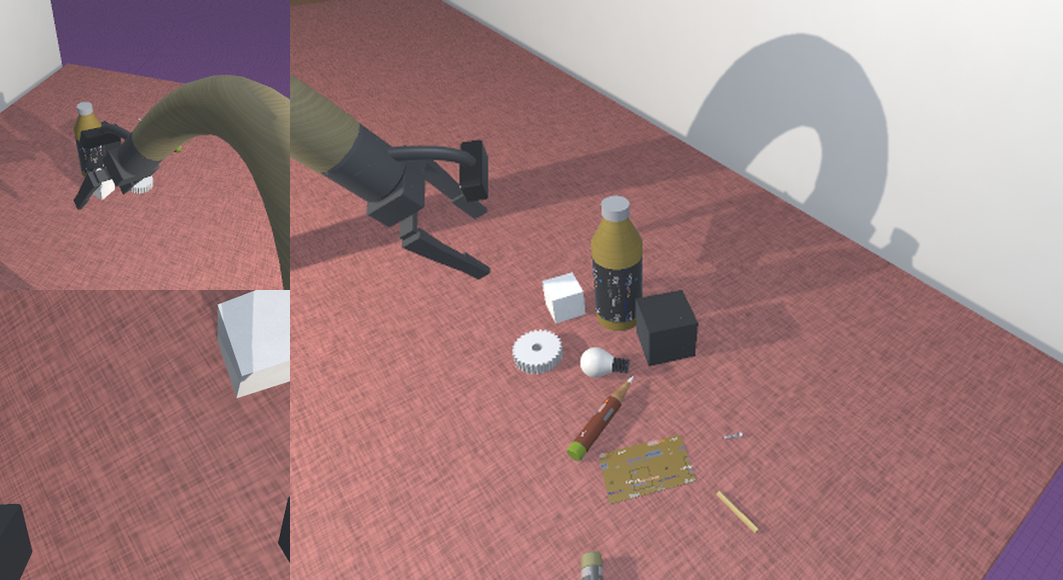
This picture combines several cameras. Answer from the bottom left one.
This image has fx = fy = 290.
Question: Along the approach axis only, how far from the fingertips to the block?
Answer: 6.7 centimetres

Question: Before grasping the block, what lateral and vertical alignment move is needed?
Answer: right 5.7 centimetres, up 5.4 centimetres

